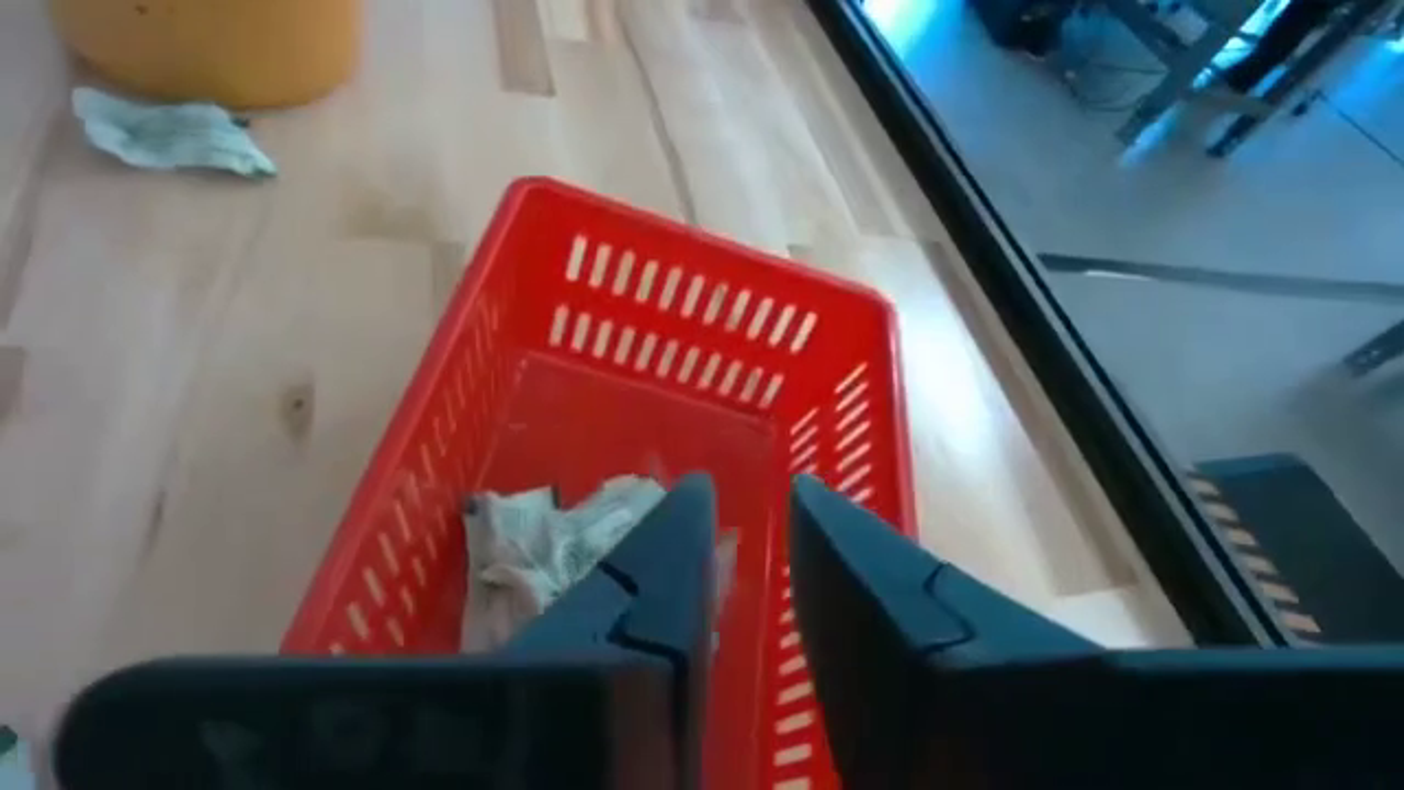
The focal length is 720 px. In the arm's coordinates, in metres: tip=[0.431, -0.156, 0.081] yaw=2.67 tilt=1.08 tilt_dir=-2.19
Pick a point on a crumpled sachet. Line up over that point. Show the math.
Crumpled sachet: at (551, 545)
Going straight down, the gripper lands at: (640, 693)
Gap right in the picture ~ -0.027 m
Gap up in the picture ~ 0.028 m
Picture right, in the arm's axes = (cos(yaw), sin(yaw)) = (cos(2.67), sin(2.67)) = (-0.891, 0.454)
Picture up, in the arm's axes = (-sin(yaw), cos(yaw)) = (-0.454, -0.891)
Move = gap right * picture right + gap up * picture up = -0.027 * (-0.891, 0.454) + 0.028 * (-0.454, -0.891) = (0.011, -0.037) m
New position = tip + move = (0.431, -0.156) + (0.011, -0.037) = (0.442, -0.193) m
Distance to move = sqrt(0.011**2 + (-0.037)**2) = 0.039 m
Lined up before moving (within 0.02 m)? 0.039 >= 0.02, so no
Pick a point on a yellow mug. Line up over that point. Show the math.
Yellow mug: at (209, 47)
Going straight down, the gripper lands at: (640, 693)
Gap right in the picture ~ -0.167 m
Gap up in the picture ~ 0.188 m
Picture right, in the arm's axes = (cos(yaw), sin(yaw)) = (cos(2.67), sin(2.67)) = (-0.891, 0.454)
Picture up, in the arm's axes = (-sin(yaw), cos(yaw)) = (-0.454, -0.891)
Move = gap right * picture right + gap up * picture up = -0.167 * (-0.891, 0.454) + 0.188 * (-0.454, -0.891) = (0.063, -0.243) m
New position = tip + move = (0.431, -0.156) + (0.063, -0.243) = (0.494, -0.399) m
Distance to move = sqrt(0.063**2 + (-0.243)**2) = 0.251 m
Lined up before moving (within 0.02 m)? 0.251 >= 0.02, so no
